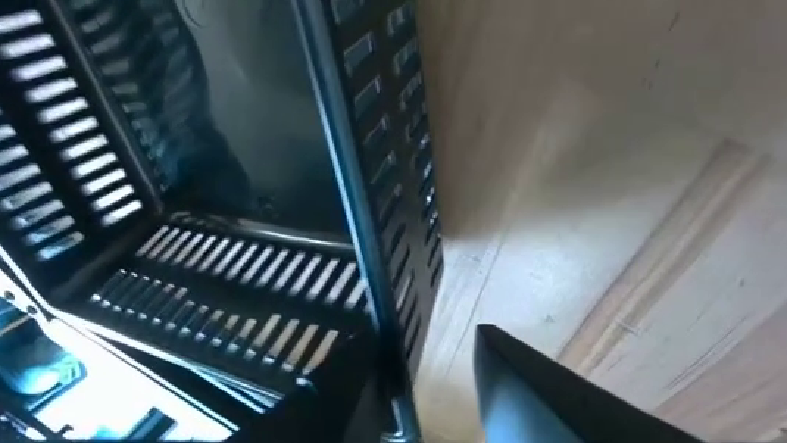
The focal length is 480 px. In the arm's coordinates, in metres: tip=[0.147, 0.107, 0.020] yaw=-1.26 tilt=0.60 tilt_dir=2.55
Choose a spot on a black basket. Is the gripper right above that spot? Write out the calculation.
Black basket: pixel (65, 162)
Where the gripper would land: (495, 252)
Gap right in the picture ≈ -0.152 m
Gap up in the picture ≈ 0.005 m
Picture right, in the arm's axes = (cos(yaw), sin(yaw)) = (cos(-1.26), sin(-1.26)) = (0.306, -0.952)
Picture up, in the arm's axes = (-sin(yaw), cos(yaw)) = (0.952, 0.306)
Move = gap right × picture right + gap up × picture up = -0.152 × (0.306, -0.952) + 0.005 × (0.952, 0.306) = (-0.042, 0.146) m
New position = tip + move = (0.147, 0.107) + (-0.042, 0.146) = (0.105, 0.253) m
Distance to move = √((-0.042)² + 0.146²) = 0.152 m
Lined up (within 0.02 m)? 0.152 ≥ 0.02, so no
